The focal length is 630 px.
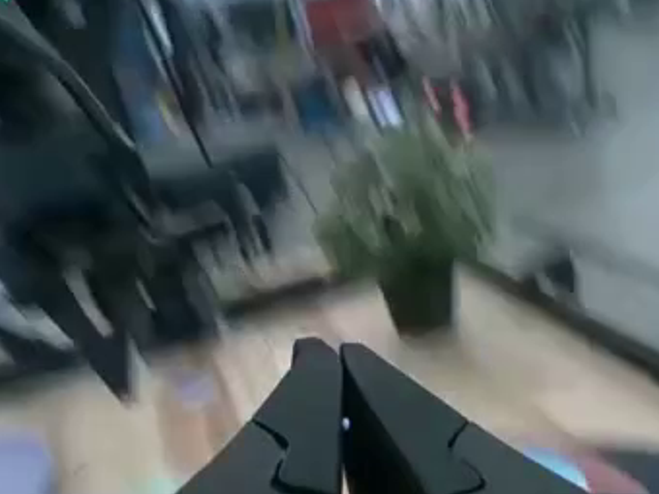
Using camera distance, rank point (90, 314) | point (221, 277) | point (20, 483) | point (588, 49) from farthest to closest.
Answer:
point (588, 49)
point (221, 277)
point (20, 483)
point (90, 314)

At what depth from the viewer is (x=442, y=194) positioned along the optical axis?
57.0cm

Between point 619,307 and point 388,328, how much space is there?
1969mm

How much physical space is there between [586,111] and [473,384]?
4242mm

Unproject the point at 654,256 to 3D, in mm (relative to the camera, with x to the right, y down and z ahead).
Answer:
(1303, 41, 2644)

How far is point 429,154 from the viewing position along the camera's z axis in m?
0.579

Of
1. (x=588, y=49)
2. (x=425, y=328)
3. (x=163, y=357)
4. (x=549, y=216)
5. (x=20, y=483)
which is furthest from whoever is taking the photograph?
(x=588, y=49)

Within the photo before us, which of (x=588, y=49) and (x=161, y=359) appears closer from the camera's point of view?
(x=161, y=359)

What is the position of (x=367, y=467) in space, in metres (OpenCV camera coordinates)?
(0.005, 0.029, 0.083)

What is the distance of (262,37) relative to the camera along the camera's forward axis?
355.7cm

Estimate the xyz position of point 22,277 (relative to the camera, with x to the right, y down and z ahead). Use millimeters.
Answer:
(-150, 15, 294)

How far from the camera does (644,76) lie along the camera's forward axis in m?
4.354

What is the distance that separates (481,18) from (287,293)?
11.955 feet

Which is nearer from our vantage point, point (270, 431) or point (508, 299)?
point (270, 431)

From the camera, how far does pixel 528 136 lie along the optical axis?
4318 mm

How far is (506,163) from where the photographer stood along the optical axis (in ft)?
13.605

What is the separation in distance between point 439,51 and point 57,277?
3.924 metres

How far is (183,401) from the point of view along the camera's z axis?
615mm

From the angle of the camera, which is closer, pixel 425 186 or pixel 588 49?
pixel 425 186

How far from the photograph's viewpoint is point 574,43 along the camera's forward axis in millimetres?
4198

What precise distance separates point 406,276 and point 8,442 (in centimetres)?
40.3

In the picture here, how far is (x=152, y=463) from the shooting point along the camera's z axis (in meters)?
0.527

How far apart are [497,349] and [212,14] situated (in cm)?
325.6
